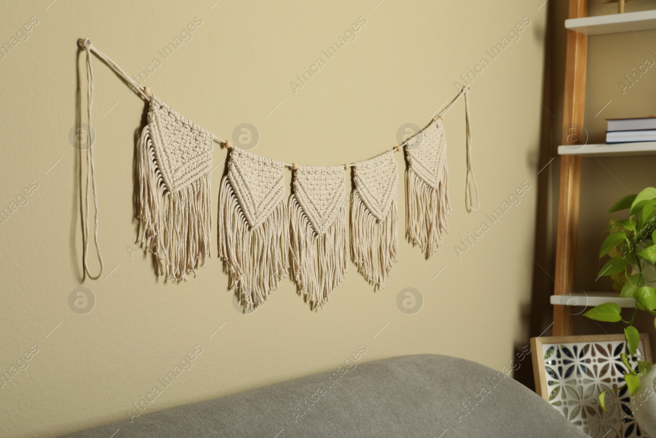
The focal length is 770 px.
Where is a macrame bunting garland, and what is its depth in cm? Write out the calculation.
Pixel: (269, 212)
Edges: (86, 189), (476, 209)
Size in pixels = √((476 − 86)² + (209 − 189)²) = 391 px
Actual size ≈ 94.8 cm
Distance from the camera = focal length × actual size ÷ size in pixels = 770 × 94.8 ÷ 391 = 186.7 cm
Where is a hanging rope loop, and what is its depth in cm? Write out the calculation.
Pixel: (91, 168)
Edges: (87, 37), (93, 279)
Size in pixels = √((93 − 87)² + (279 − 37)²) = 242 px
Actual size ≈ 49.2 cm
Distance from the camera = focal length × actual size ÷ size in pixels = 770 × 49.2 ÷ 242 = 156.5 cm
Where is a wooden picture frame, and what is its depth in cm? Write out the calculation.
Pixel: (571, 339)
Edges: (533, 363), (648, 334)
Size in pixels = √((648 − 533)² + (363 − 334)²) = 119 px
Actual size ≈ 39.4 cm
Distance from the camera = focal length × actual size ÷ size in pixels = 770 × 39.4 ÷ 119 = 254.9 cm
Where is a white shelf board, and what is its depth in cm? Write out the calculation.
Pixel: (592, 299)
Edges: (551, 299), (635, 300)
Size in pixels = √((635 − 551)² + (300 − 299)²) = 84 px
Actual size ≈ 28.4 cm
Distance from the camera = focal length × actual size ÷ size in pixels = 770 × 28.4 ÷ 84 = 260.3 cm
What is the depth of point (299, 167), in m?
1.94
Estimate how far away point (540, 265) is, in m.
2.96
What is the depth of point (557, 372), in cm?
258.1
